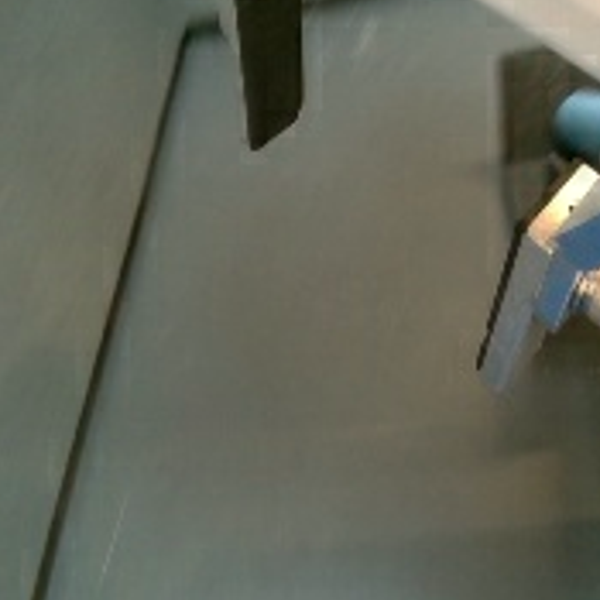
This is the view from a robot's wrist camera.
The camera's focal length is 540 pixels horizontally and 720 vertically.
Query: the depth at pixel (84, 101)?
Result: The z-distance from the camera to pixel (84, 101) is 32.5cm.
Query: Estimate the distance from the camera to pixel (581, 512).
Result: The scene depth at pixel (581, 512) is 18.7cm.
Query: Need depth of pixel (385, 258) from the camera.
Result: Pixel (385, 258) lies at roughly 26.6cm from the camera.
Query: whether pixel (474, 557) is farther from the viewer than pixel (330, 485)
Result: Nope
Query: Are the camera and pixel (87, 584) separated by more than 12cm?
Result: Yep
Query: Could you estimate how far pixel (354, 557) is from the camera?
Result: From where the picture was taken, pixel (354, 557) is about 20.2cm away.
